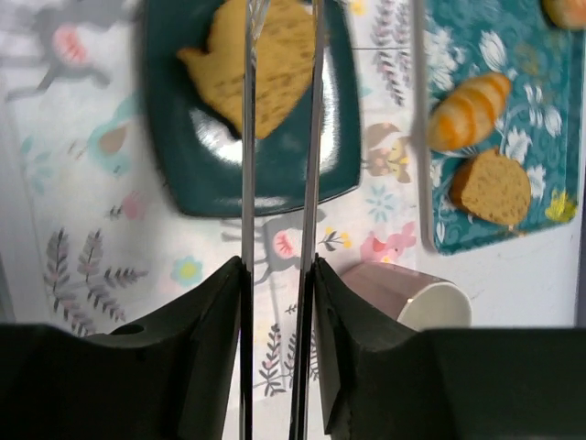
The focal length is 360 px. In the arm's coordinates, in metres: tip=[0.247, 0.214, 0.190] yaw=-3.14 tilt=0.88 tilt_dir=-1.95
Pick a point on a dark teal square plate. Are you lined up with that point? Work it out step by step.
Dark teal square plate: at (198, 148)
Going straight down, the gripper lands at: (202, 226)
Offset right in the image ≈ -0.006 m
Offset up in the image ≈ 0.064 m
Image right, in the arm's axes = (cos(yaw), sin(yaw)) = (cos(-3.14), sin(-3.14)) = (-1.000, -0.002)
Image up, in the arm's axes = (-sin(yaw), cos(yaw)) = (0.002, -1.000)
Move = offset right · image right + offset up · image up = -0.006 · (-1.000, -0.002) + 0.064 · (0.002, -1.000) = (0.006, -0.064) m
New position = tip + move = (0.247, 0.214) + (0.006, -0.064) = (0.253, 0.150) m
Length of the move = √(0.006² + (-0.064)²) = 0.064 m
Lined up (within 0.02 m)? 0.064 ≥ 0.02, so no
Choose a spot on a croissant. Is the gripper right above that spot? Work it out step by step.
Croissant: at (462, 121)
Going straight down, the gripper lands at: (202, 226)
Offset right in the image ≈ 0.246 m
Offset up in the image ≈ 0.102 m
Image right, in the arm's axes = (cos(yaw), sin(yaw)) = (cos(-3.14), sin(-3.14)) = (-1.000, -0.002)
Image up, in the arm's axes = (-sin(yaw), cos(yaw)) = (0.002, -1.000)
Move = offset right · image right + offset up · image up = 0.246 · (-1.000, -0.002) + 0.102 · (0.002, -1.000) = (-0.246, -0.102) m
New position = tip + move = (0.247, 0.214) + (-0.246, -0.102) = (0.001, 0.112) m
Length of the move = √((-0.246)² + (-0.102)²) = 0.266 m
Lined up (within 0.02 m)? 0.266 ≥ 0.02, so no
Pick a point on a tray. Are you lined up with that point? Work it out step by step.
Tray: at (507, 37)
Going straight down, the gripper lands at: (202, 226)
Offset right in the image ≈ 0.352 m
Offset up in the image ≈ 0.214 m
Image right, in the arm's axes = (cos(yaw), sin(yaw)) = (cos(-3.14), sin(-3.14)) = (-1.000, -0.002)
Image up, in the arm's axes = (-sin(yaw), cos(yaw)) = (0.002, -1.000)
Move = offset right · image right + offset up · image up = 0.352 · (-1.000, -0.002) + 0.214 · (0.002, -1.000) = (-0.352, -0.215) m
New position = tip + move = (0.247, 0.214) + (-0.352, -0.215) = (-0.105, -0.001) m
Length of the move = √((-0.352)² + (-0.215)²) = 0.412 m
Lined up (within 0.02 m)? 0.412 ≥ 0.02, so no
